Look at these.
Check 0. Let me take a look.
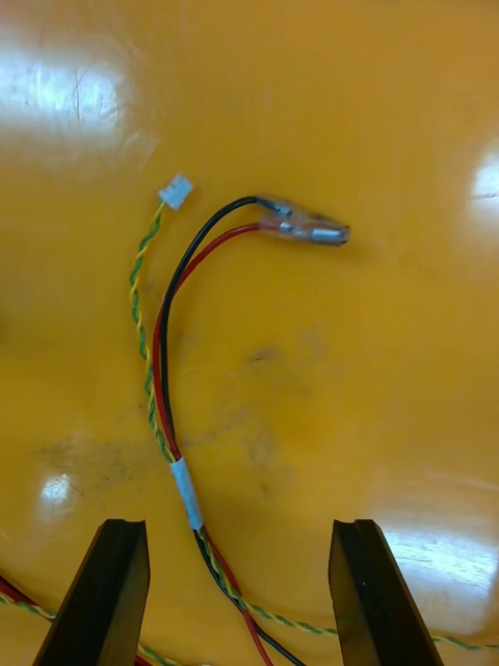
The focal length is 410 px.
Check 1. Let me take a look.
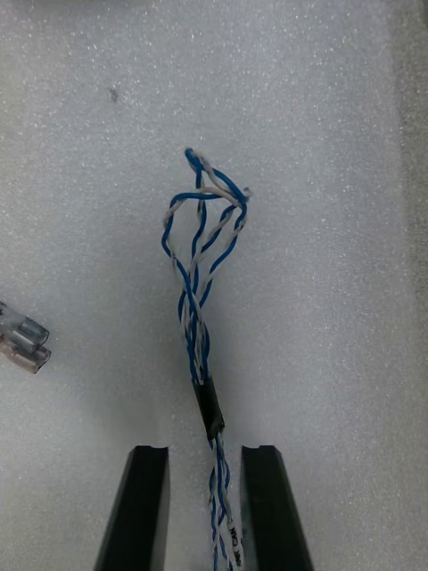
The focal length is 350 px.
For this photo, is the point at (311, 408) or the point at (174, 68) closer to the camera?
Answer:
the point at (174, 68)
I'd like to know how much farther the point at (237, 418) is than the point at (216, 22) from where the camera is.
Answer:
approximately 3.2 cm
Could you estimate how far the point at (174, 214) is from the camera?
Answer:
approximately 9.2 cm
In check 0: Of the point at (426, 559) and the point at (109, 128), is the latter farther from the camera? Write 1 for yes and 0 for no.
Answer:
0
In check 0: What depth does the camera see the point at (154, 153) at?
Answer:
approximately 10.9 cm
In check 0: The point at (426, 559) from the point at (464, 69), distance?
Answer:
approximately 14.2 cm
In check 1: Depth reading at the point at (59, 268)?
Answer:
approximately 9.6 cm
